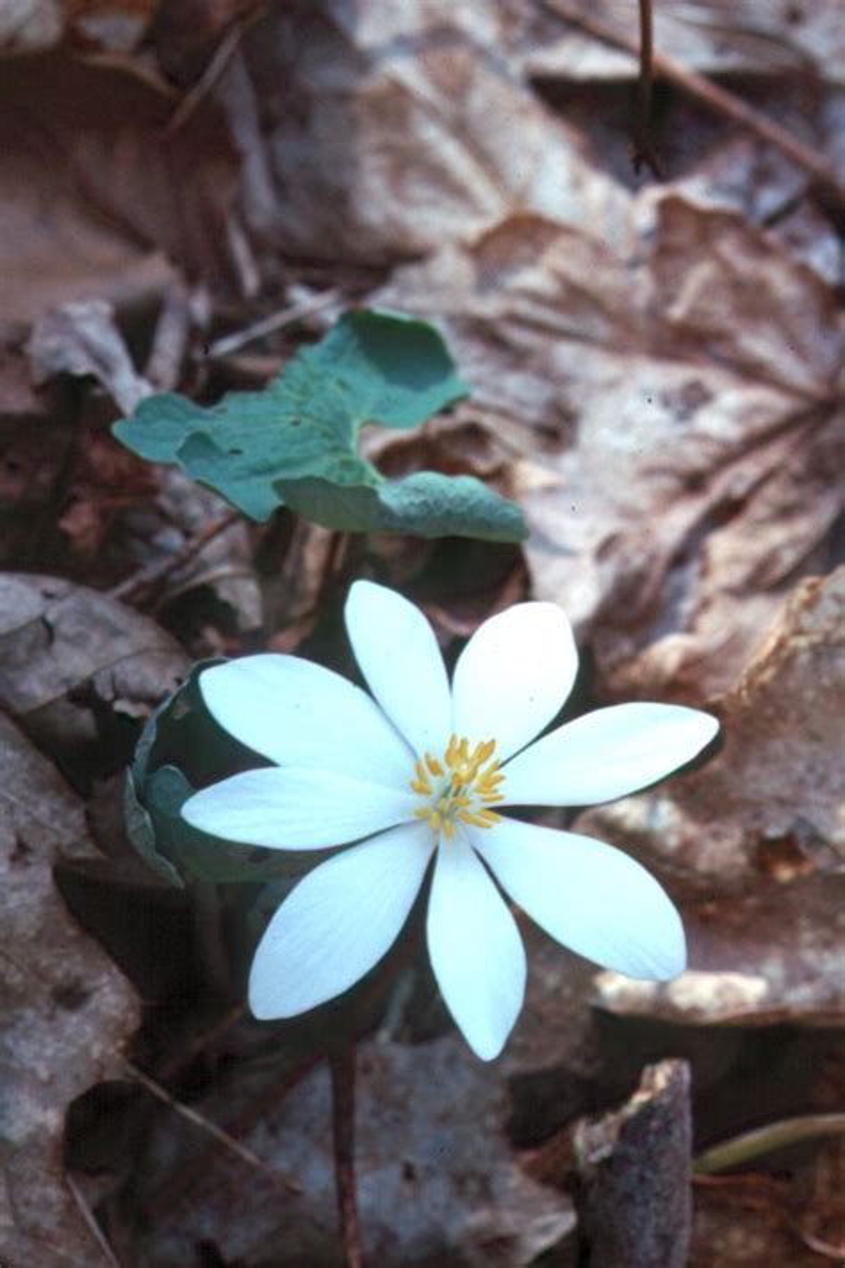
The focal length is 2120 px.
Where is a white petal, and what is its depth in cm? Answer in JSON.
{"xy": [296, 808], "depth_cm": 15.4}
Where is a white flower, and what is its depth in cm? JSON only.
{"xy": [439, 806], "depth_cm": 15.9}
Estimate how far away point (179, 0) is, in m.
0.247
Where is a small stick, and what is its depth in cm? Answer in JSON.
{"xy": [273, 323], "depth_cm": 23.7}
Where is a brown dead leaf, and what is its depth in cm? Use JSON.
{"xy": [86, 350], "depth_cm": 21.5}
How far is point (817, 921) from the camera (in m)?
0.187
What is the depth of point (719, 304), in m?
0.245
